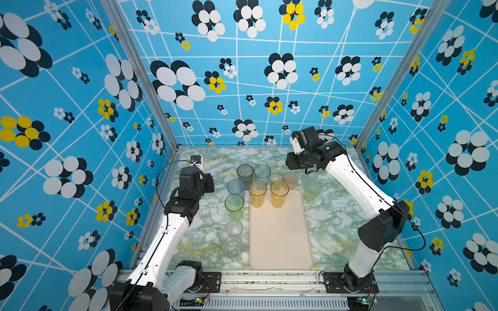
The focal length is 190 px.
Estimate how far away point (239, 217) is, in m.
0.870
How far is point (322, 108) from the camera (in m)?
1.061
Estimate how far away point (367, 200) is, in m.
0.479
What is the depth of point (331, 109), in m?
1.065
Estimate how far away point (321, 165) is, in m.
0.582
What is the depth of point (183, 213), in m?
0.531
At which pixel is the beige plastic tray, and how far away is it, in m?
(278, 238), 0.857 m
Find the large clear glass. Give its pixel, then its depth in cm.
(232, 246), 83.8 cm
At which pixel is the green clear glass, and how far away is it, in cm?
(234, 206), 83.6 cm
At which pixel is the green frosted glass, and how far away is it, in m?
(310, 195), 0.977 m
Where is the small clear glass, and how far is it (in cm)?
(234, 227), 89.0 cm
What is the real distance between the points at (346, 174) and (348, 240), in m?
0.494
